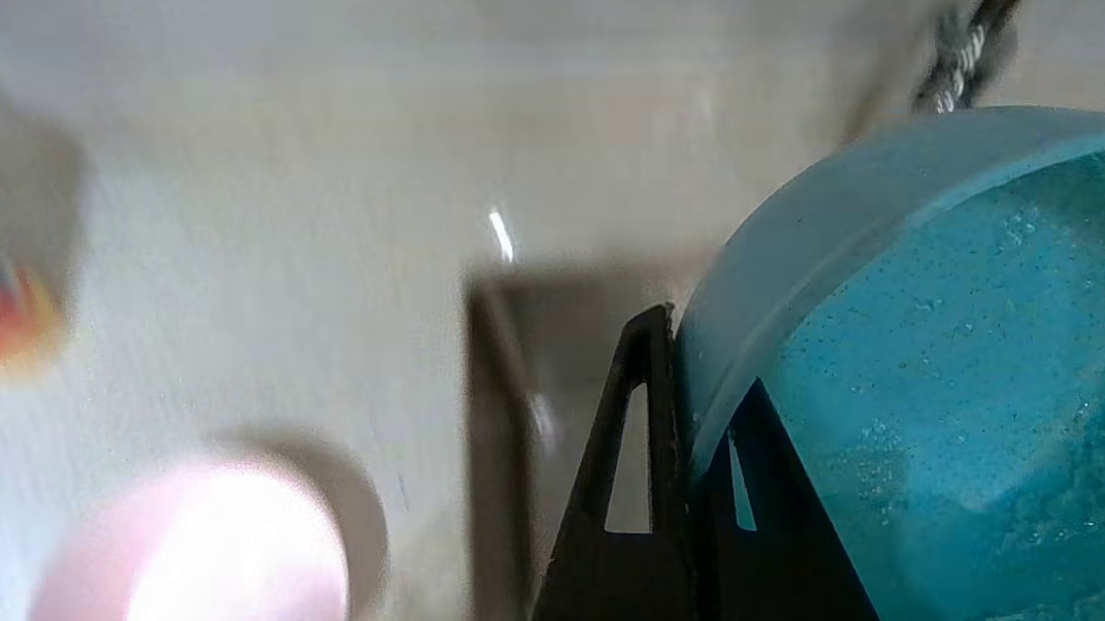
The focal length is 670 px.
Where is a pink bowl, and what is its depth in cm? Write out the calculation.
Position in the image: (190, 586)
Edge pixels: (43, 578), (347, 567)
Size in the image = √((347 − 43)² + (578 − 567)²) = 304 px
True size ≈ 14.8 cm
Depth = focal length × true size ÷ size in the image = 670 × 14.8 ÷ 304 = 32.6 cm
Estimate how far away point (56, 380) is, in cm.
36.9
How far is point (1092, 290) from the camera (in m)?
0.145
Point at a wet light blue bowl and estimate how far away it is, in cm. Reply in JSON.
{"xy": [989, 414], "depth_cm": 16.2}
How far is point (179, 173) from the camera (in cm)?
43.0
